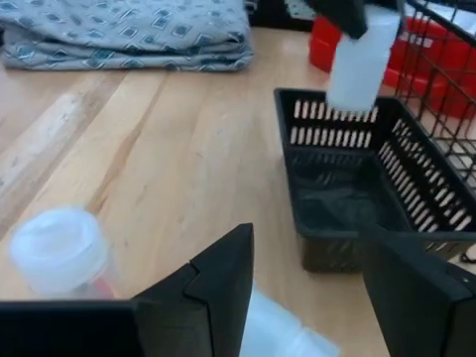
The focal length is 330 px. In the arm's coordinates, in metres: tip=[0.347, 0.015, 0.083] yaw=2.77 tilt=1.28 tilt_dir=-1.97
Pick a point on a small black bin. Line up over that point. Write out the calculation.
Small black bin: pixel (373, 175)
Going straight down, the gripper lands at: (286, 325)
Error right in the image ~ 0.082 m
Error up in the image ~ 0.153 m
Image right, in the arm's axes = (cos(yaw), sin(yaw)) = (cos(2.77), sin(2.77)) = (-0.932, 0.363)
Image up, in the arm's axes = (-sin(yaw), cos(yaw)) = (-0.363, -0.932)
Move = error right * image right + error up * image up = 0.082 * (-0.932, 0.363) + 0.153 * (-0.363, -0.932) = (-0.132, -0.113) m
New position = tip + move = (0.347, 0.015) + (-0.132, -0.113) = (0.215, -0.098) m
Length of the move = sqrt((-0.132)**2 + (-0.113)**2) = 0.174 m
Lined up before moving (within 0.02 m)? 0.174 >= 0.02, so no
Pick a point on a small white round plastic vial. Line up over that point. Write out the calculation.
Small white round plastic vial: pixel (59, 248)
Going straight down, the gripper lands at: (286, 325)
Error right in the image ~ -0.094 m
Error up in the image ~ 0.010 m
Image right, in the arm's axes = (cos(yaw), sin(yaw)) = (cos(2.77), sin(2.77)) = (-0.932, 0.363)
Image up, in the arm's axes = (-sin(yaw), cos(yaw)) = (-0.363, -0.932)
Move = error right * image right + error up * image up = -0.094 * (-0.932, 0.363) + 0.010 * (-0.363, -0.932) = (0.084, -0.043) m
New position = tip + move = (0.347, 0.015) + (0.084, -0.043) = (0.431, -0.028) m
Length of the move = sqrt(0.084**2 + (-0.043)**2) = 0.094 m
Lined up before moving (within 0.02 m)? 0.094 >= 0.02, so no
